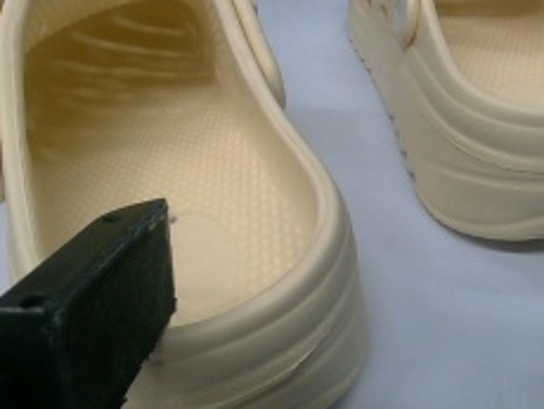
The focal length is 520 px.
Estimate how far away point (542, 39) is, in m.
0.239
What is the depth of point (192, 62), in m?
0.252
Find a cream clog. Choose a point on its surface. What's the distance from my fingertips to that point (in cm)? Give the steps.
Where the fingertips would meet: at (371, 235), depth ≈ 11.2 cm
Cream clog: at (185, 216), depth ≈ 15.5 cm
Ahead = object depth - fingertip depth = 15.5 - 11.2 = 4.3 cm
Right of the fingertips ≈ -5.2 cm
Down from the fingertips ≈ -0.3 cm
Straight-line distance = sqrt(ahead^2 + right^2 + down^2) = sqrt(4.3^2 + (-5.2)^2 + (-0.3)^2) = 6.8 cm
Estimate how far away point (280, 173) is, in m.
0.148
